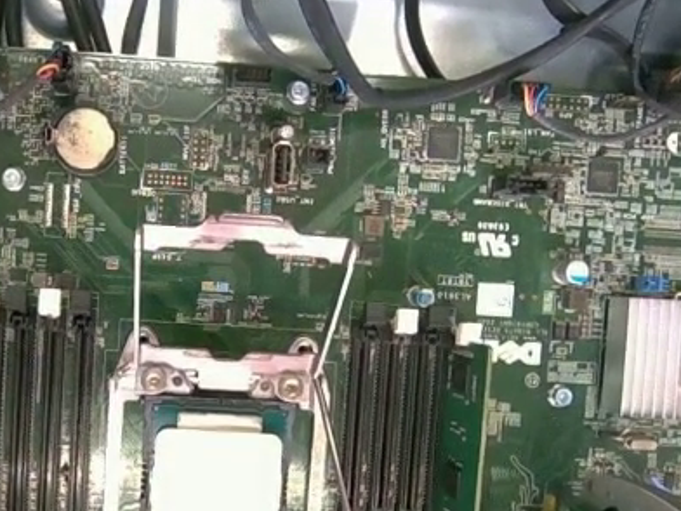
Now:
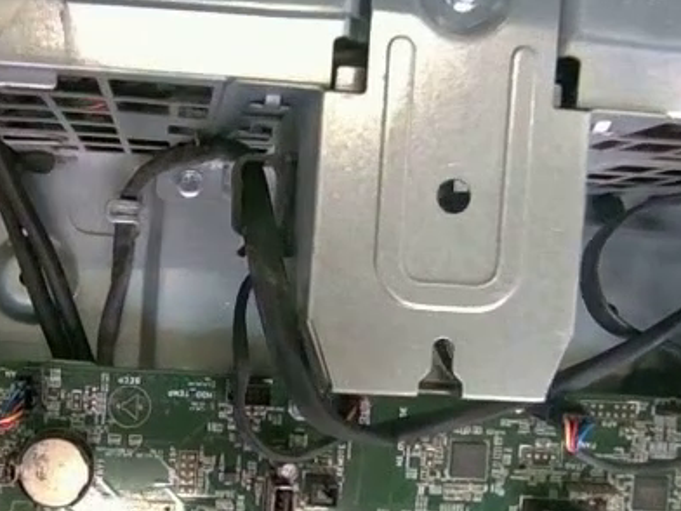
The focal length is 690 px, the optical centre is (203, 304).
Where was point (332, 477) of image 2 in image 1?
[325, 152]
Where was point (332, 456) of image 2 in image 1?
[325, 136]
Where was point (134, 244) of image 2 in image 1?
out of view
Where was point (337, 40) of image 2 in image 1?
out of view
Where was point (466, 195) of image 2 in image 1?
out of view
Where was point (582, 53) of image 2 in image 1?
out of view
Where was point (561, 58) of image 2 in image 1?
out of view
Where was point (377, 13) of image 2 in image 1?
out of view
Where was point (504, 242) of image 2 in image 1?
out of view
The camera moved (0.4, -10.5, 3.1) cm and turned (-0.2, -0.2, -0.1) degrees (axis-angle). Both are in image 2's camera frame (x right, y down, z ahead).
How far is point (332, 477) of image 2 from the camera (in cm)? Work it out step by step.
Match in image 1: (325, 152)
Lens distortion: small
Corrected for the turn = (325, 152) rotated by (0.2, 0.2, 0.1) degrees = (328, 150)
Parallax in y = 150 − 477 = -327 px
Pixels from centre = 150 − 304 = -154 px
Depth = (focal length × move down − pixels from centre × move ahead) / parallax = (690 × (-10.5) − (-154) × 3.1) / (-327) = (-7245 − (-477.4)) / (-327) = -6767.6 / (-327) = 20.7 cm
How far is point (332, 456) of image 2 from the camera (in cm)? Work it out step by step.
Match in image 1: (325, 136)
Lens distortion: small
Corrected for the turn = (325, 136) rotated by (0.2, 0.2, 0.1) degrees = (328, 134)
Parallax in y = 134 − 456 = -322 px
Pixels from centre = 134 − 304 = -170 px
Depth = (focal length × move down − pixels from centre × move ahead) / parallax = (690 × (-10.5) − (-170) × 3.1) / (-322) = (-7245 − (-527)) / (-322) = -6718 / (-322) = 20.9 cm
